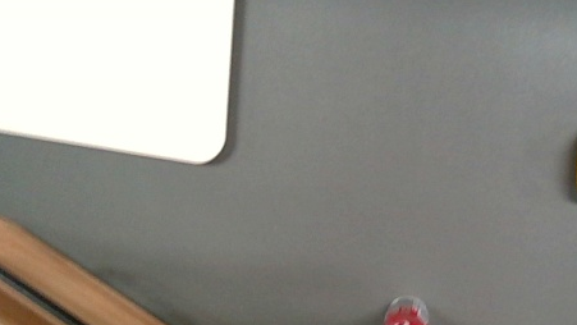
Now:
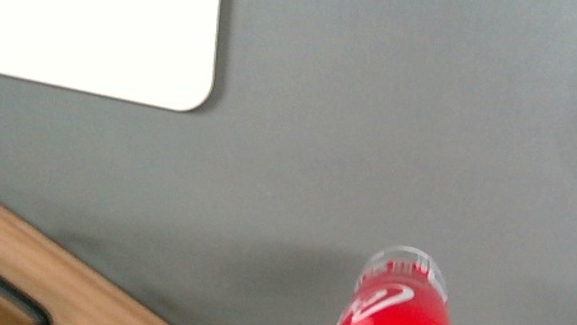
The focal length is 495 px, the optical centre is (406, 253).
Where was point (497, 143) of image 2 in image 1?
[463, 179]
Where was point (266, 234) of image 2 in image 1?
[274, 262]
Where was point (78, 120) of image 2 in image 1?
[115, 174]
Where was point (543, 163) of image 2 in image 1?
[502, 193]
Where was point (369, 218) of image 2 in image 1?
[359, 245]
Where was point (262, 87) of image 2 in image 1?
[267, 141]
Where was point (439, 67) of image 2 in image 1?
[412, 119]
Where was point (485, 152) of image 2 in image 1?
[454, 187]
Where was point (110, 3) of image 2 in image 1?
[141, 79]
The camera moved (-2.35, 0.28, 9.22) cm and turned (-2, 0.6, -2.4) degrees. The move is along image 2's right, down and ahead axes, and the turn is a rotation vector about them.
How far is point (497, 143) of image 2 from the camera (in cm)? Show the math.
In image 1: (463, 179)
Lens distortion: small
Without the rotation = (463, 179) rotated by (2, -0.6, 2.4) degrees = (461, 164)
Shift in x = 461 - 497 = -36 px
Pixels from centre = 461 - 406 = 55 px
Depth = (focal length * move right - pixels from centre * move ahead) / shift = (495 * (-2.35) - 55 * 9.22) / (-36) = (-1163.25 - 507.1) / (-36) = -1670.35 / (-36) = 46.4 cm
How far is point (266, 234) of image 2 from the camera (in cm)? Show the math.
In image 1: (274, 262)
Lens distortion: small
Without the rotation = (274, 262) rotated by (2, -0.6, 2.4) degrees = (269, 239)
Shift in y = 239 - 234 = 5 px, too small to triangulate
Depth by eye ~ 51.2 cm
